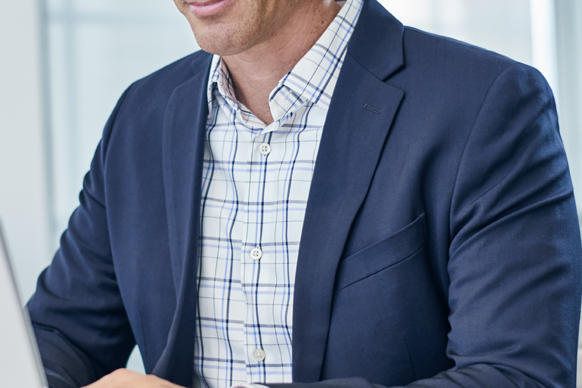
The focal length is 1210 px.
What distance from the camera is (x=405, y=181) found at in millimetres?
1448

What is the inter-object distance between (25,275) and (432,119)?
96.5 inches

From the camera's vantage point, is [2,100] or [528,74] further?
[2,100]

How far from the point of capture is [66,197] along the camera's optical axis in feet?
12.4

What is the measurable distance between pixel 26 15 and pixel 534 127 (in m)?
2.50

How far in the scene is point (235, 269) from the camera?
63.0 inches

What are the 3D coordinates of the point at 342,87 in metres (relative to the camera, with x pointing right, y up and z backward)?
(0.06, 0.14, -1.54)

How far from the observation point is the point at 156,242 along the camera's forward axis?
1.64 metres

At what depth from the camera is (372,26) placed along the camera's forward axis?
160cm

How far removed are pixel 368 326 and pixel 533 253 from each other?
22 cm

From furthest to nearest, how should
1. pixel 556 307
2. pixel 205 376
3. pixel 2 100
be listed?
pixel 2 100 → pixel 205 376 → pixel 556 307

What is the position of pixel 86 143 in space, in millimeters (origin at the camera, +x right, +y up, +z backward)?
(-650, 159, -3797)

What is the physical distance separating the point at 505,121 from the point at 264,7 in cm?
36

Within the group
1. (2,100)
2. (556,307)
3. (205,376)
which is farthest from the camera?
(2,100)

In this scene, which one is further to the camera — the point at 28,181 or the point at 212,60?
the point at 28,181

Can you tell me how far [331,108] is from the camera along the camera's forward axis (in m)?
1.52

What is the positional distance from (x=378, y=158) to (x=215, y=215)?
0.27 meters

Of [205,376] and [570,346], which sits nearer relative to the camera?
[570,346]

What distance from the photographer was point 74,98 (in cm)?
376

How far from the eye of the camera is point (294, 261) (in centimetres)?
156

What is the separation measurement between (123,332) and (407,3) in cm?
215

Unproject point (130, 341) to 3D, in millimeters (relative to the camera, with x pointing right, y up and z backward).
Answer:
(-235, -218, -1764)

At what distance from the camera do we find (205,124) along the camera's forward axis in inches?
65.6
